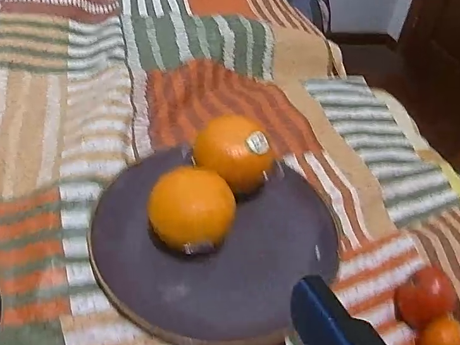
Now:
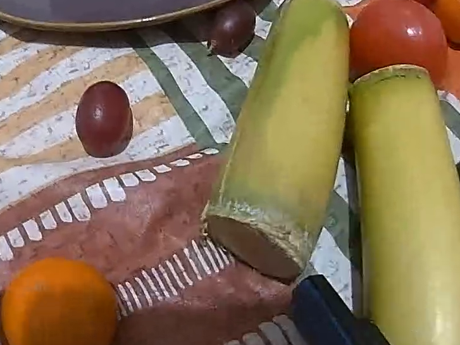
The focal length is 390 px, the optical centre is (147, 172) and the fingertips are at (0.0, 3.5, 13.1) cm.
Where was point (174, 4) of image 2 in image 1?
[235, 332]
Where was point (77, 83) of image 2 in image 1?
out of view
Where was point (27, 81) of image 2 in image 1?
out of view
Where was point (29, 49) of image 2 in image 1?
[127, 331]
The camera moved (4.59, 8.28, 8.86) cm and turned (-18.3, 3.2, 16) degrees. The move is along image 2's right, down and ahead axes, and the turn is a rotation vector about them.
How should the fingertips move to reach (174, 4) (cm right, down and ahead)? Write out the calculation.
In image 1: (235, 332)
Lens distortion: too large to triangulate
Estimated depth ~ 16.1 cm
Right of the camera ~ 1.2 cm
Down from the camera ~ -7.4 cm
Offset = (right, down, depth) - fingertips = (1.2, -7.4, 16.1) - (0.0, 3.5, 13.1) = (1.2, -10.9, 3.0) cm
Between the fingers? no
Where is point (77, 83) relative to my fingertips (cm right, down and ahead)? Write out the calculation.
In image 1: out of view, so can't triangulate
Estimated depth ~ 16.0 cm
Right of the camera ~ -3.0 cm
Down from the camera ~ -3.8 cm
Offset = (right, down, depth) - fingertips = (-3.0, -3.8, 16.0) - (0.0, 3.5, 13.1) = (-3.0, -7.3, 2.9) cm
Between the fingers? no
